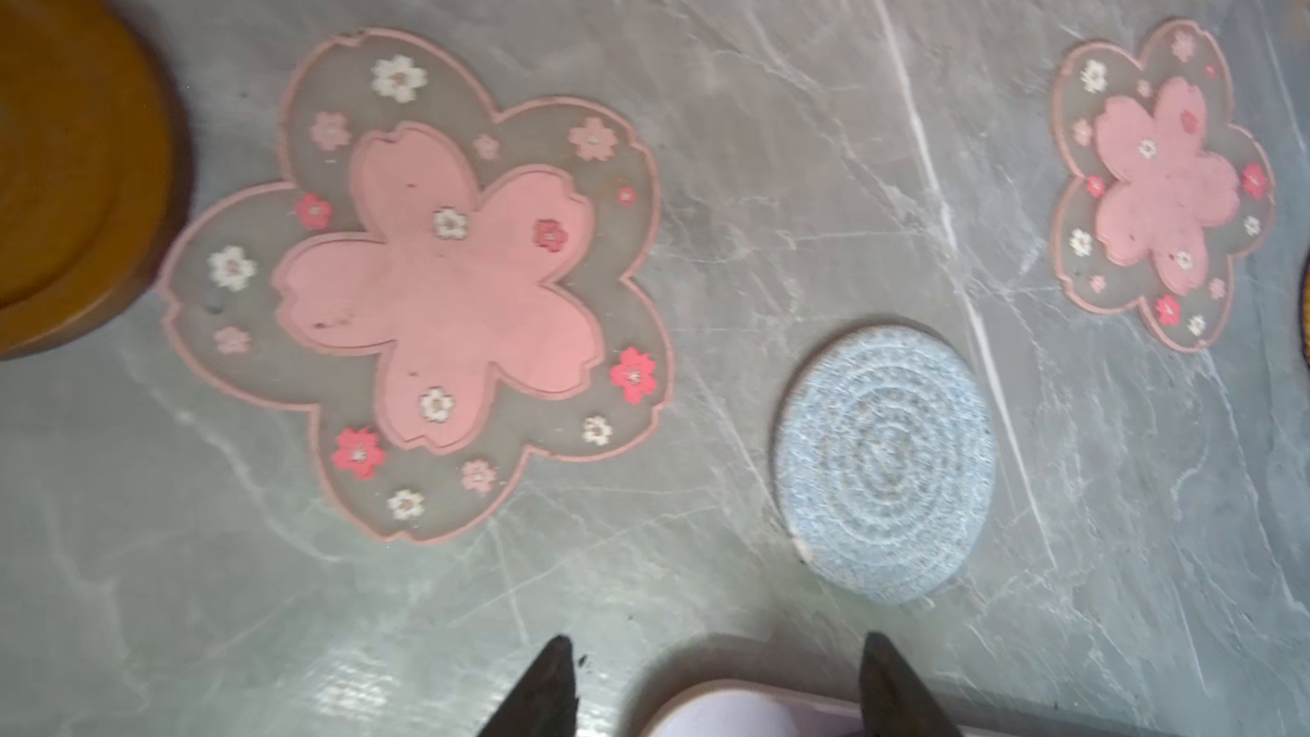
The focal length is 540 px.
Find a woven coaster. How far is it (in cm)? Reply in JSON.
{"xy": [884, 440], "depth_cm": 22.7}
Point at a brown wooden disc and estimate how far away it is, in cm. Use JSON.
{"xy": [78, 154], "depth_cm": 14.9}
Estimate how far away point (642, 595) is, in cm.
20.2
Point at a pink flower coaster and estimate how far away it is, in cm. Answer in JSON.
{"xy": [410, 294], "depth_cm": 17.9}
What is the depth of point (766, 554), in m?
0.216
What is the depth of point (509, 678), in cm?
19.0
